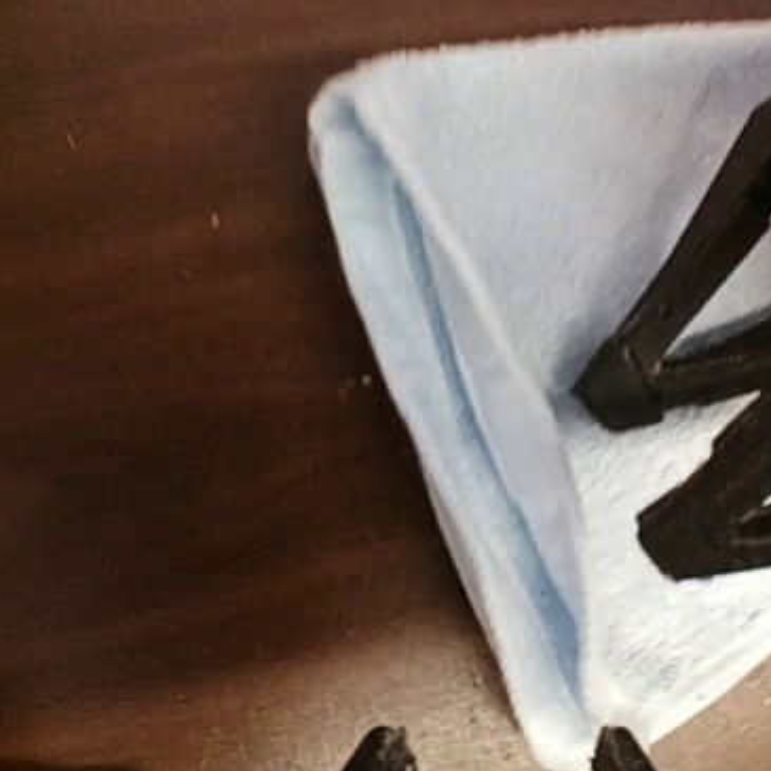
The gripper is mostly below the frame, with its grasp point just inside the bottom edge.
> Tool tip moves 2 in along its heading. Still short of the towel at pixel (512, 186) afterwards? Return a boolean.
True
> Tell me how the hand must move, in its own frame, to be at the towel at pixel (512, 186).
Right 0.1 in, up 2.5 in, forward 4.1 in
